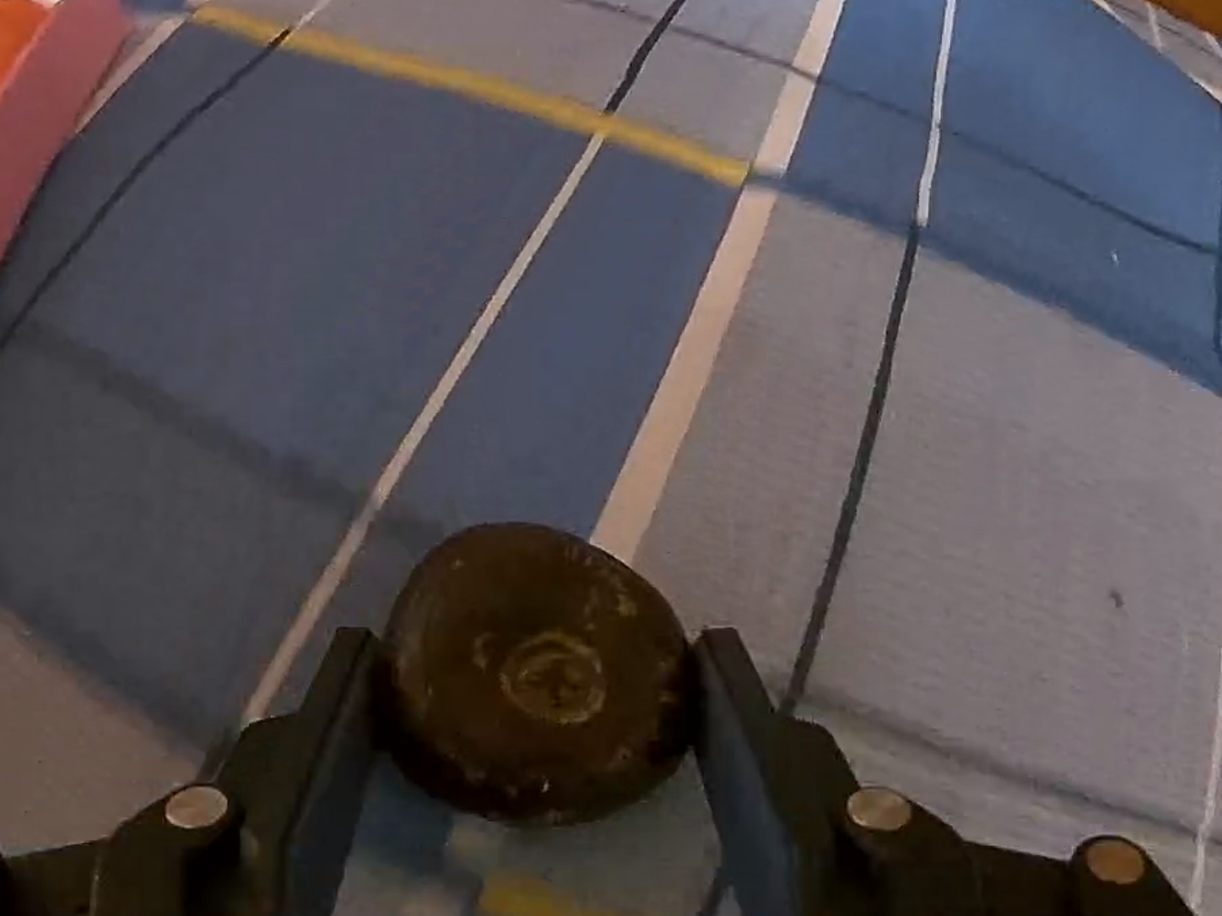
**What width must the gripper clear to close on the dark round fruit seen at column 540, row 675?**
4.0 centimetres

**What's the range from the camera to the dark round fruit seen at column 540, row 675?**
10.1 centimetres

